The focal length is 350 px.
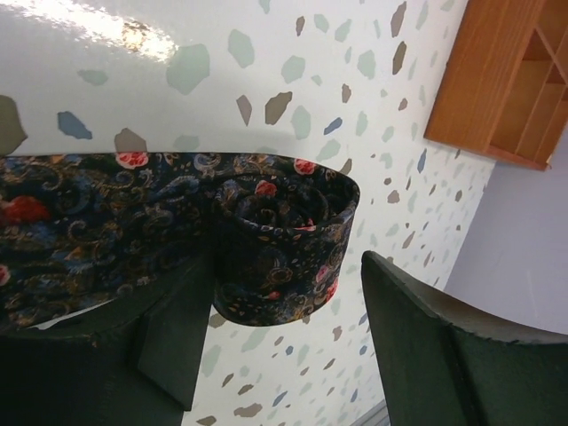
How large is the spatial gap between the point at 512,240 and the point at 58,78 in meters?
0.516

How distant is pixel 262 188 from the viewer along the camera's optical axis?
16.6 centimetres

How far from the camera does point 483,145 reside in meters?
0.255

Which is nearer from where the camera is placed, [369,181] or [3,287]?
[3,287]

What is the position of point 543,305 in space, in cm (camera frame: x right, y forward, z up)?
(32.3, 44.2, -11.2)

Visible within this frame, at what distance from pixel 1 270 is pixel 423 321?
0.407 feet

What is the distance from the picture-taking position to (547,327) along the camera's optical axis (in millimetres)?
440

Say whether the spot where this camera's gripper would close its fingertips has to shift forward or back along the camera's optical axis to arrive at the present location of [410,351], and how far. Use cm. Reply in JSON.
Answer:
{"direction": "back", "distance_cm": 5.9}

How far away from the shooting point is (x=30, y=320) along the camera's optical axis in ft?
0.406

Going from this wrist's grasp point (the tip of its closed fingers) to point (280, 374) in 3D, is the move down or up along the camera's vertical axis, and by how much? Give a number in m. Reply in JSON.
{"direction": "down", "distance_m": 0.103}

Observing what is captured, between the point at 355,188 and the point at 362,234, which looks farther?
the point at 362,234

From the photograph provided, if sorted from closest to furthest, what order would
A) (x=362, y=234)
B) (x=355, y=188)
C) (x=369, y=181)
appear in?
1. (x=355, y=188)
2. (x=369, y=181)
3. (x=362, y=234)

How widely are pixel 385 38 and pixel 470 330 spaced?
0.639 feet

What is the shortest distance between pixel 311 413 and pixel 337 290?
14.3 centimetres

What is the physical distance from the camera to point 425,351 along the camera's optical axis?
0.081m

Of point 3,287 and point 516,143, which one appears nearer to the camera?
point 3,287

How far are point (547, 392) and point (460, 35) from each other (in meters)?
0.287

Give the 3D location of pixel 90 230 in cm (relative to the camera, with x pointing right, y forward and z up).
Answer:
(-7.2, 12.4, -0.4)

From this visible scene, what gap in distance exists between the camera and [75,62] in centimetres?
11.0

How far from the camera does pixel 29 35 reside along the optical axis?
101 millimetres

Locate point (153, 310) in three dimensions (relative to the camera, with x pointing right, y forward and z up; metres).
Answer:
(-0.034, 0.085, -0.022)

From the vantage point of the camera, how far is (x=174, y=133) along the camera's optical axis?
14.2 centimetres

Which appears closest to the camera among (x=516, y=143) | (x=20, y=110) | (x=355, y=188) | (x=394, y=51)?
(x=20, y=110)

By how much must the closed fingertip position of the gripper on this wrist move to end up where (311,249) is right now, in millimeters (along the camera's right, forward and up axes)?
(9, -20, 6)

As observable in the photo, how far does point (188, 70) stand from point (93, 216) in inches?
2.59

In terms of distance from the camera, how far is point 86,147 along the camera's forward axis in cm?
12.1

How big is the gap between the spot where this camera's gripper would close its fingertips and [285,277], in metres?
0.018
